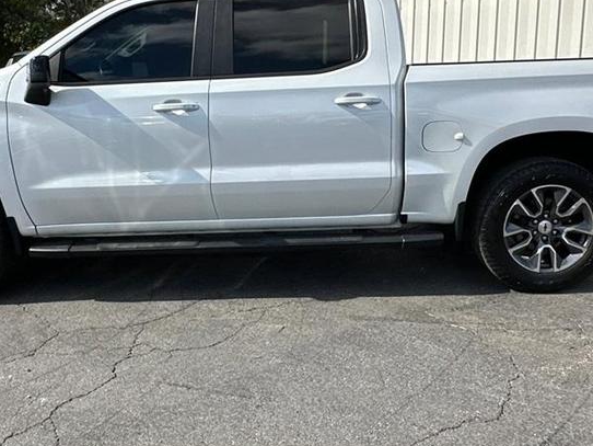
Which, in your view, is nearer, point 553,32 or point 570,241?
point 570,241

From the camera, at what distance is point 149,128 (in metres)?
4.08

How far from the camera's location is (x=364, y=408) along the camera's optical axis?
312 cm

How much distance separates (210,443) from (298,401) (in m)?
0.50

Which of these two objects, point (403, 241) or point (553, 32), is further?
point (553, 32)

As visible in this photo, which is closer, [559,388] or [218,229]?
[559,388]

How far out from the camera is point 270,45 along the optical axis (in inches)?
166

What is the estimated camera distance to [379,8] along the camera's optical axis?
4292mm

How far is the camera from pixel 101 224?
4279mm

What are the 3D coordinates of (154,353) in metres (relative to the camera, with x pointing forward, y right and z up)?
(3.69, -0.79, -0.72)

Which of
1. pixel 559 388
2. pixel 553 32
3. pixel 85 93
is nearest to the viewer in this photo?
pixel 559 388

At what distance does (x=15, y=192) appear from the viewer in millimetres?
4150

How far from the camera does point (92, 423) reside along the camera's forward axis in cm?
302

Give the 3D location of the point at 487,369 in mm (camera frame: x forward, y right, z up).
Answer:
(3483, 979, -748)

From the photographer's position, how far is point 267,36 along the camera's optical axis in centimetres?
422

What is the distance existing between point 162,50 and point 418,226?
205cm

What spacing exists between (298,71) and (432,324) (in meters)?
1.77

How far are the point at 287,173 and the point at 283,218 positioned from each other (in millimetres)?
320

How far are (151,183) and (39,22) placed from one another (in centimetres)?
2258

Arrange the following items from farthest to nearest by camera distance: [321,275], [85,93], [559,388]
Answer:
1. [321,275]
2. [85,93]
3. [559,388]

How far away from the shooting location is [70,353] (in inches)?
146

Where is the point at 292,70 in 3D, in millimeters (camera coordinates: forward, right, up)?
(4174, -26, 980)

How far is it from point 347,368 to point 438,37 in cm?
799
